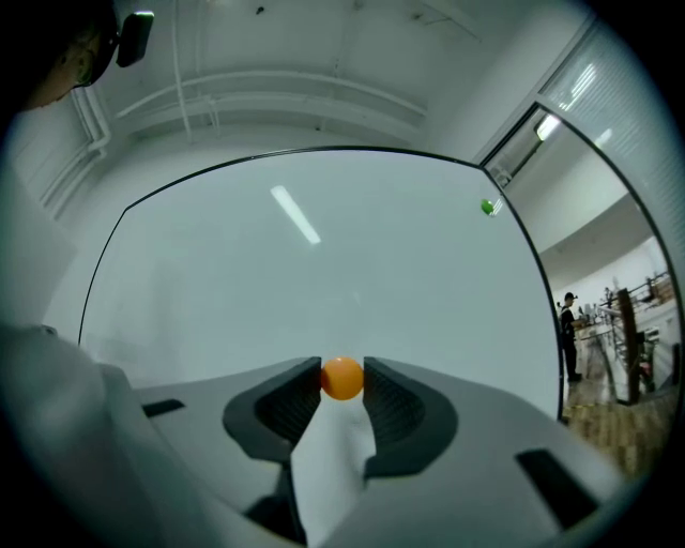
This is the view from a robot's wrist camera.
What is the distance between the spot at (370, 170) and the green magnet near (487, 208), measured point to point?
22.3 cm
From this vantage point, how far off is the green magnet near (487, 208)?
22.2 cm
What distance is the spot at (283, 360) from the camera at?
14.1 cm
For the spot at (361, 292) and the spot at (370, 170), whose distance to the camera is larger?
The spot at (370, 170)
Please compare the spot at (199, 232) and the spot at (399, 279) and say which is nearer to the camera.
The spot at (399, 279)
